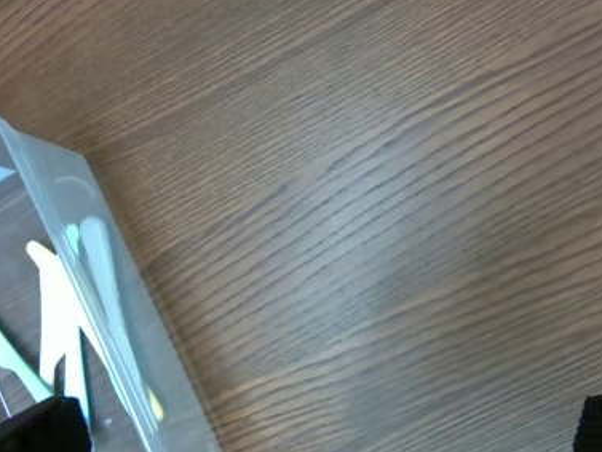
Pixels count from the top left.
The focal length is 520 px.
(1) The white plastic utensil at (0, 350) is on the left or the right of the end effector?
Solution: Left.
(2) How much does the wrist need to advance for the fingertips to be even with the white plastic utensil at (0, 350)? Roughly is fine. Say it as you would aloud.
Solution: Two hundred seventy-one millimetres.
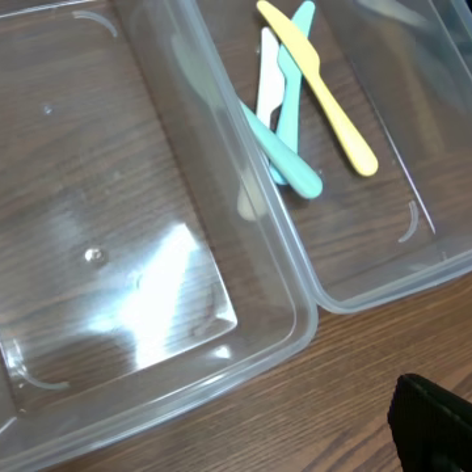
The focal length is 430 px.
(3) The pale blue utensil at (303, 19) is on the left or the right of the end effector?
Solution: Right.
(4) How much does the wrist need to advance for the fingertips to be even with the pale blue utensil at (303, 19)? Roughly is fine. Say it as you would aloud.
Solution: Three hundred forty-five millimetres.
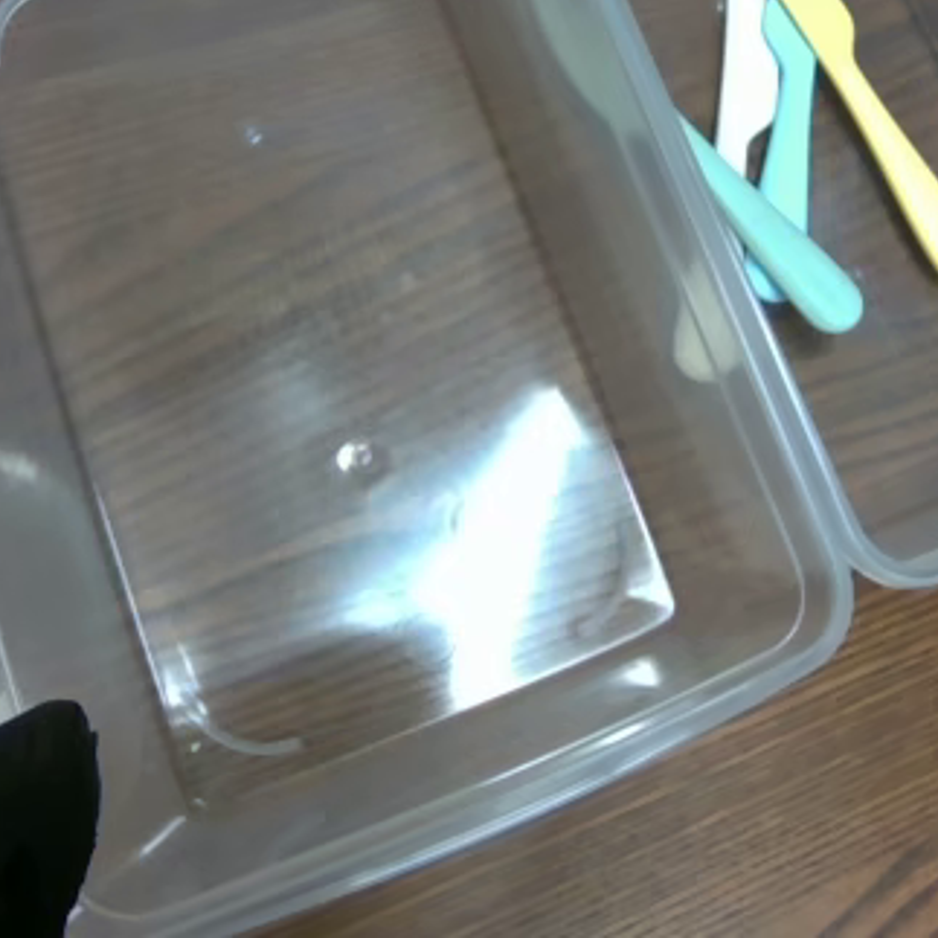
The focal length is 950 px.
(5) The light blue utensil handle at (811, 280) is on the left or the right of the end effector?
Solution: Right.
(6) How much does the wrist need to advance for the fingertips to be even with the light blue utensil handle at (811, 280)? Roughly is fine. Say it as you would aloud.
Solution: Two hundred forty-seven millimetres.
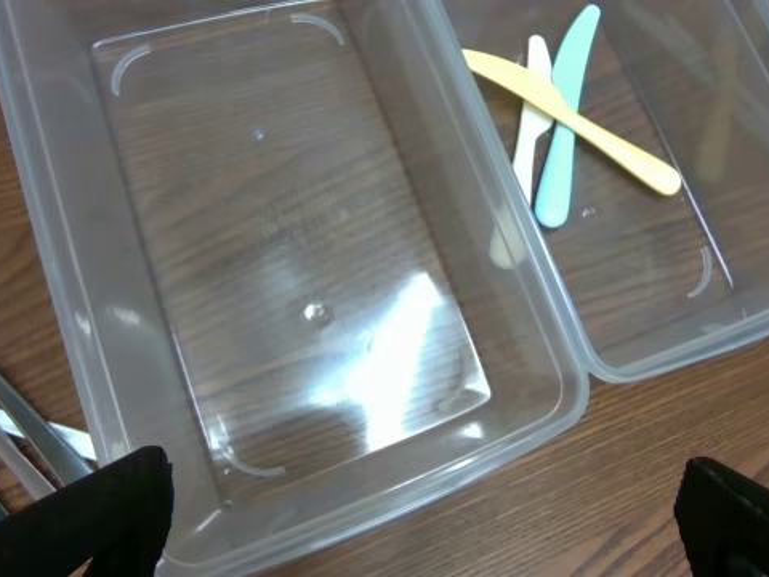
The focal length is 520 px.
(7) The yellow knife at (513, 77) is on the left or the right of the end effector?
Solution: Right.
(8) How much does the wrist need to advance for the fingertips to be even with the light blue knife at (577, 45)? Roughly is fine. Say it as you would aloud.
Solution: Three hundred thirty-five millimetres.
